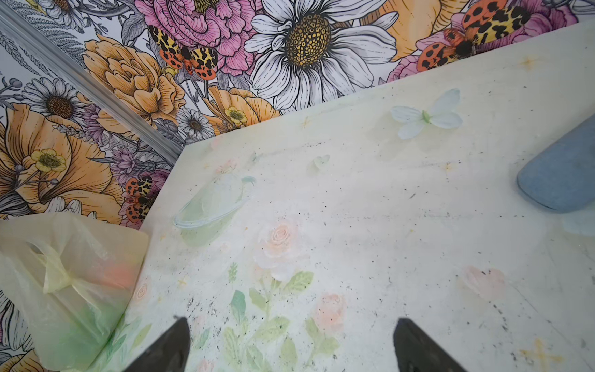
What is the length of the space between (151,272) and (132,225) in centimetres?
28.1

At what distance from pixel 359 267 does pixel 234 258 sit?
0.241 m

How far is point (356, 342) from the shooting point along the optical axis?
0.266 metres

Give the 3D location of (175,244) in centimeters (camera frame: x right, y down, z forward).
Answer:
(-30.0, 13.7, 55.0)

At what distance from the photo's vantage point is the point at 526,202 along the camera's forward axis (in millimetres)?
263

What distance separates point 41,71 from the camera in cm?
60.2

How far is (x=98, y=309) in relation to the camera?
461mm

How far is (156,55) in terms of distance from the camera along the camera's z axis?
0.569 metres

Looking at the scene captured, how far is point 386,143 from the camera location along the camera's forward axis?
40.4 cm

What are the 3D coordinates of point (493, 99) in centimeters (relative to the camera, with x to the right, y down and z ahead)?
(28.8, -11.8, 35.2)

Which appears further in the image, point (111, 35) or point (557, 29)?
point (111, 35)

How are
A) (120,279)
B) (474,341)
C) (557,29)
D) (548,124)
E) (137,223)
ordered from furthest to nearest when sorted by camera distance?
(137,223)
(120,279)
(557,29)
(548,124)
(474,341)

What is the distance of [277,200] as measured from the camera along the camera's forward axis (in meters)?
0.459

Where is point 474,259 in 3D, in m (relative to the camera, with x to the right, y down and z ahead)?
(0.199, 0.077, 0.257)

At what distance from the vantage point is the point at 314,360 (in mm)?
275

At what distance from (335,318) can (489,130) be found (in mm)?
320

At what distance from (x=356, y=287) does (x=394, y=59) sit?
405 mm

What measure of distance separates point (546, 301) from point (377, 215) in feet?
0.593

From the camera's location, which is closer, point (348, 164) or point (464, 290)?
point (464, 290)

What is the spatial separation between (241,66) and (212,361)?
55.2 centimetres

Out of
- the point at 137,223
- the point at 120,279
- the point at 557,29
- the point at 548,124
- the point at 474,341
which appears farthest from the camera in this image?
the point at 137,223

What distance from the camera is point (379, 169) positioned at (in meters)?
0.382

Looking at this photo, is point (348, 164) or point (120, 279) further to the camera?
point (120, 279)
